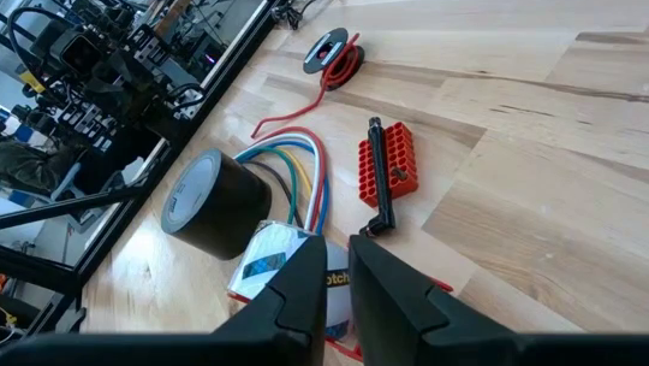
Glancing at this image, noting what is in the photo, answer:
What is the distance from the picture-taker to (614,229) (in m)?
0.20

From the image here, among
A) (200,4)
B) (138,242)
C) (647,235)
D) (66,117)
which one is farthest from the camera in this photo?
(200,4)

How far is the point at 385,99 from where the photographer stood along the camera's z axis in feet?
1.27

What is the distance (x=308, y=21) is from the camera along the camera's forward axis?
0.64 metres

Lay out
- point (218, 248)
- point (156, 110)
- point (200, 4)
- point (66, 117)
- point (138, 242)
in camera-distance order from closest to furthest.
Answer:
point (218, 248) → point (66, 117) → point (138, 242) → point (156, 110) → point (200, 4)

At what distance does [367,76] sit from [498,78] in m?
0.16

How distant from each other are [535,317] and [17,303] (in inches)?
171.38

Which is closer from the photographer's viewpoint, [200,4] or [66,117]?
[66,117]

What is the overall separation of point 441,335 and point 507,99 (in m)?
0.27

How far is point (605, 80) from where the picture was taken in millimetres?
245

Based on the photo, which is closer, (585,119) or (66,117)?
(585,119)

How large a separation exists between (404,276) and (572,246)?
0.575 ft

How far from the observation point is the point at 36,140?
201.4cm

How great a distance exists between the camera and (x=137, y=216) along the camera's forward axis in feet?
2.34

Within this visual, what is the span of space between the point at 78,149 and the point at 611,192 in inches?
96.02

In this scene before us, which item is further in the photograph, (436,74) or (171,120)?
(171,120)

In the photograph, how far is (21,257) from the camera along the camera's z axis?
2.164ft

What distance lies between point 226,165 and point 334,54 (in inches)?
6.81

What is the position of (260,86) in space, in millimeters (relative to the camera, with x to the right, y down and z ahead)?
(-107, -160, 633)

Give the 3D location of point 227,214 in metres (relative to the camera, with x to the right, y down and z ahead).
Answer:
(-0.098, 0.032, 0.388)

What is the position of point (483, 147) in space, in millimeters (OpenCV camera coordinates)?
(112, -25, 279)

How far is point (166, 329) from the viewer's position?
0.44 metres

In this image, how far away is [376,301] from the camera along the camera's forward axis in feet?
0.26
